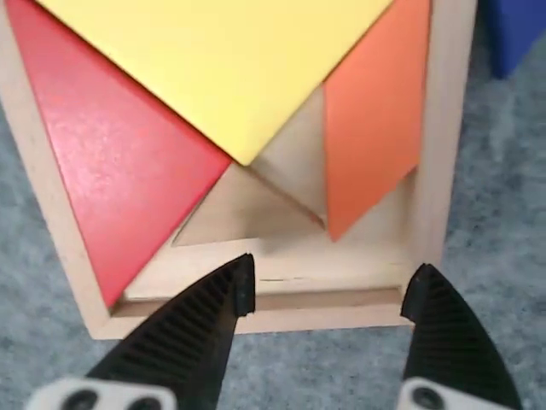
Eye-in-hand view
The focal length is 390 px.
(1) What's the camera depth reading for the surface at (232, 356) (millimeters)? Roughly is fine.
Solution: I'd estimate 155 mm.
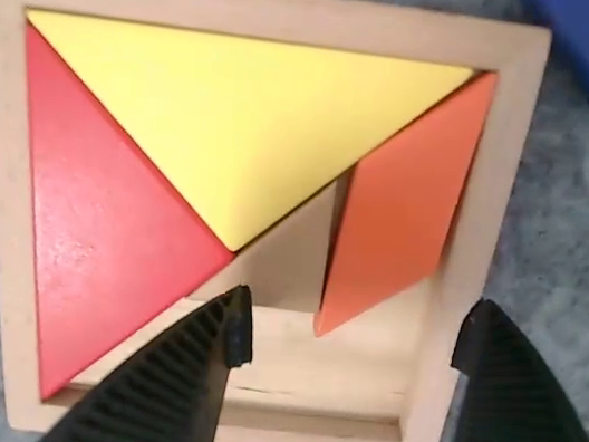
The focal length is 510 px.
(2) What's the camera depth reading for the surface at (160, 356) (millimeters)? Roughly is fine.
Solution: I'd estimate 97 mm.
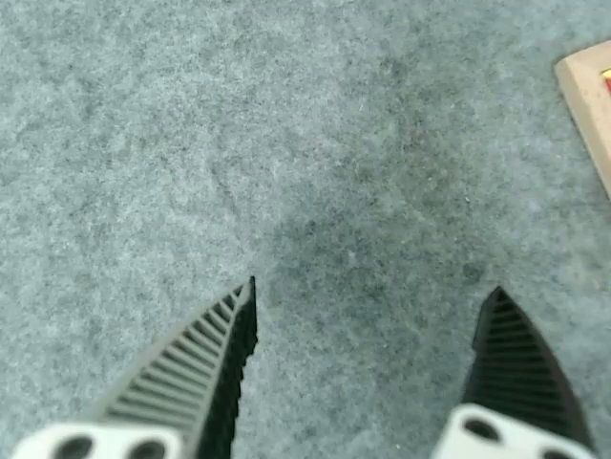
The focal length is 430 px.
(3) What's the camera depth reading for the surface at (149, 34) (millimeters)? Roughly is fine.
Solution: I'd estimate 170 mm.
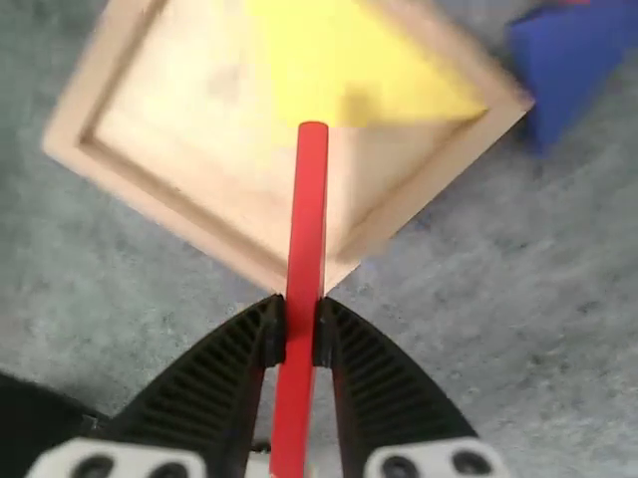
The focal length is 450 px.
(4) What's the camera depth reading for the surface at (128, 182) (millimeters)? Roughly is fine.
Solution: I'd estimate 177 mm.
